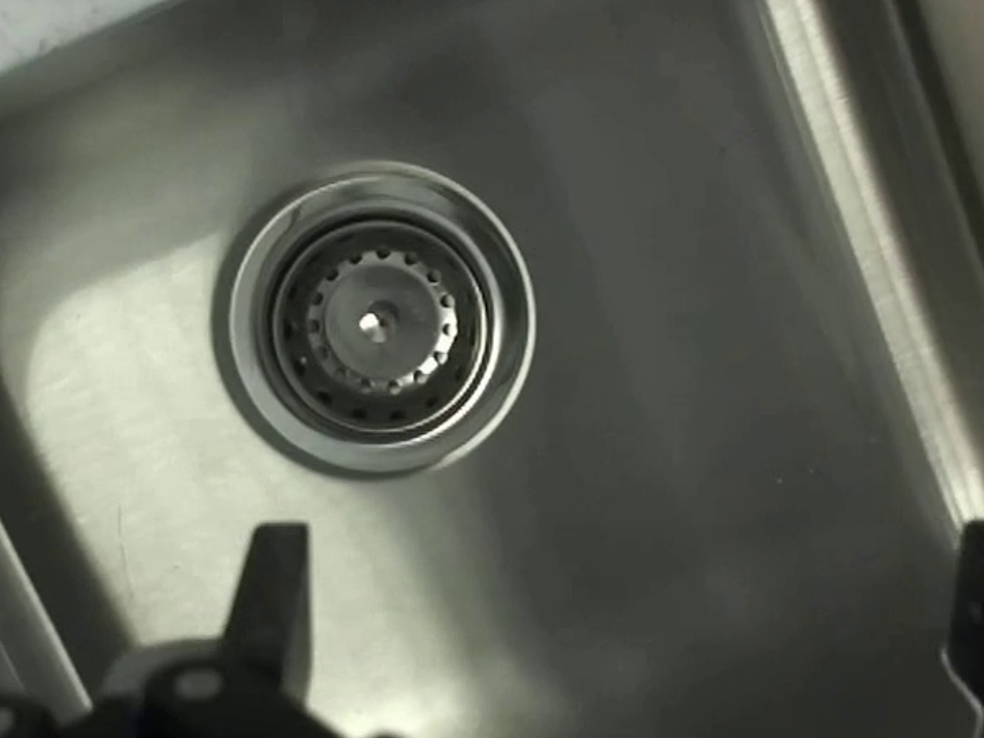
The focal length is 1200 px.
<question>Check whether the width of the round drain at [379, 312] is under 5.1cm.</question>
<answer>No.</answer>
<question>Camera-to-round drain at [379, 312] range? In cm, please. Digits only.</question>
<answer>47.2</answer>
